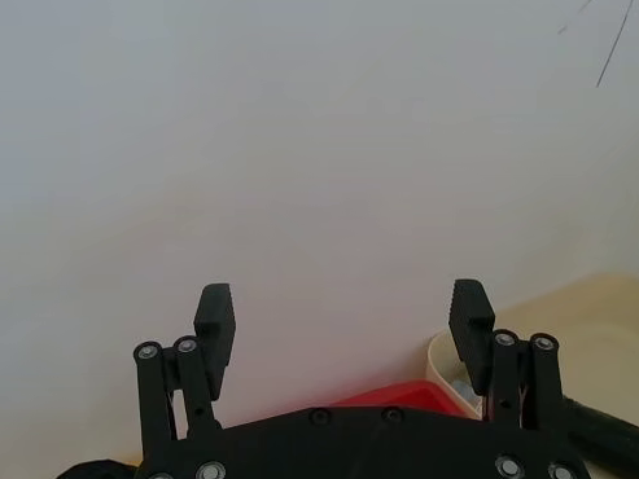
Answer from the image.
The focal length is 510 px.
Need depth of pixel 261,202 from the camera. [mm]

About 308mm from the camera.

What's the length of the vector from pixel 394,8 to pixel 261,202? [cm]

Around 13.9cm, point to point.

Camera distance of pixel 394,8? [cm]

Roughly 30.2cm.

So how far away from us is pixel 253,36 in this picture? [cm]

I'd say 26.3cm.

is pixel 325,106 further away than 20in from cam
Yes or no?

no

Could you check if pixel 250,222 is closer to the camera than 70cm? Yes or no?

yes

